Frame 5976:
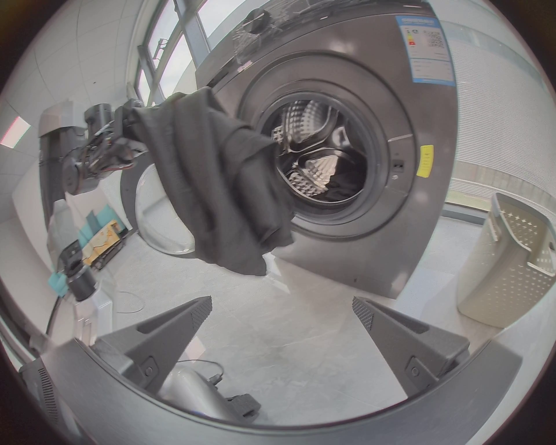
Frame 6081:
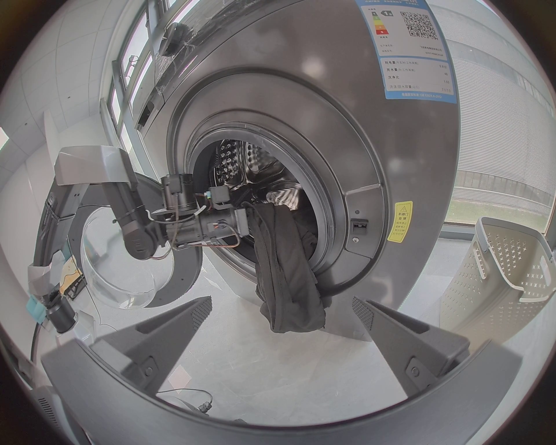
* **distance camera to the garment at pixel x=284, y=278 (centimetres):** 27
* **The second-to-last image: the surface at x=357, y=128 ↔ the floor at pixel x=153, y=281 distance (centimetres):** 138
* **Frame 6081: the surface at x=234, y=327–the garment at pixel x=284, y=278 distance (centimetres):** 46
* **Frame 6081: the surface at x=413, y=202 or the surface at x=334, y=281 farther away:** surface at x=334, y=281
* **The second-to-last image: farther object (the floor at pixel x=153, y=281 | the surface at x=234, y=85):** floor at pixel x=153, y=281
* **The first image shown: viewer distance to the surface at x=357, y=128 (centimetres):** 21
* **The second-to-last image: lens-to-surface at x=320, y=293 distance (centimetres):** 54
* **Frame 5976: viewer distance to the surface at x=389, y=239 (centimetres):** 30
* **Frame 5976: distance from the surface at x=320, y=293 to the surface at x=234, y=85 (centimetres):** 71
